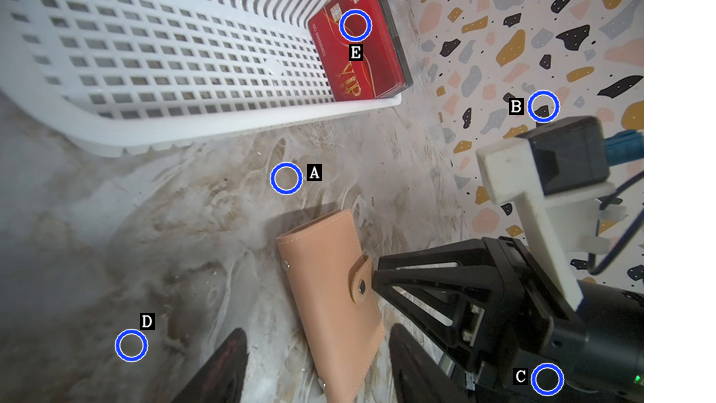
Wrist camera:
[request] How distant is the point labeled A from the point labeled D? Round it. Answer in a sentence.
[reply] Between the point labeled D and the point labeled A, the distance is 0.11m.
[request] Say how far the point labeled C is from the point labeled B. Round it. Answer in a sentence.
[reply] Going straight from the point labeled C to the point labeled B covers 0.56m.
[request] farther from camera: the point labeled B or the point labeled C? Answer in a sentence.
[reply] Comparing the point labeled B with the point labeled C, the object at greater depth is the point labeled B.
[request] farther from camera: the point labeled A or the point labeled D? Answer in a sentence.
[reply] Of the point labeled A and the point labeled D, the one farther from the camera is the point labeled A.
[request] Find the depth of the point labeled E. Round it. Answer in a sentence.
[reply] The image puts the point labeled E at a depth of 0.19m.
